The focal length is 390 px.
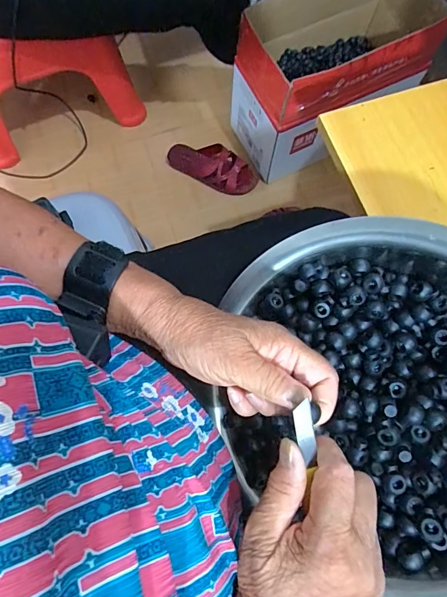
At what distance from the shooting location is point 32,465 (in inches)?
6.18

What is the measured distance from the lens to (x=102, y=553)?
6.75 inches

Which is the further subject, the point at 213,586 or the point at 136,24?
the point at 136,24

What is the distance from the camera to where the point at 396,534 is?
0.312 meters

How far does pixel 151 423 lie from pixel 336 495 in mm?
117

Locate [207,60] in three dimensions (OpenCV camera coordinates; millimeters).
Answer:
(-44, -661, 1066)

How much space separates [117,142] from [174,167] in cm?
16.5

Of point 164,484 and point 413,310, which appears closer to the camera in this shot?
point 164,484

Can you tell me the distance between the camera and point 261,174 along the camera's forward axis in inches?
37.54

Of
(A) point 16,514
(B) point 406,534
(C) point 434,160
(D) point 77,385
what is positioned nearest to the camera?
(A) point 16,514

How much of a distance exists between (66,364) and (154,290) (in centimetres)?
9.1

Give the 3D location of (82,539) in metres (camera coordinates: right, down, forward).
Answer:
(-0.061, 0.104, 0.168)

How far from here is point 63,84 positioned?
97.8 centimetres

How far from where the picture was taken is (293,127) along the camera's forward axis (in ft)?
2.606

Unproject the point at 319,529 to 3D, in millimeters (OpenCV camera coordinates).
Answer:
(54, 129, 220)

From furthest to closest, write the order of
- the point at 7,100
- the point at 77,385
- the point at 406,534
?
the point at 7,100, the point at 406,534, the point at 77,385

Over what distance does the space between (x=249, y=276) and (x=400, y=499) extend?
0.220 metres

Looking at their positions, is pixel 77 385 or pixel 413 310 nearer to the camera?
pixel 77 385

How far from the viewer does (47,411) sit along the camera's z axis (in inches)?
7.19

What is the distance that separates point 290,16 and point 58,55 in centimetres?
48.4

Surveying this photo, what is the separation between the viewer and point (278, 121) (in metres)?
0.762

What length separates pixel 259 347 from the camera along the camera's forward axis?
0.263 meters

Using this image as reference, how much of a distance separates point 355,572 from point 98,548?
0.138 m
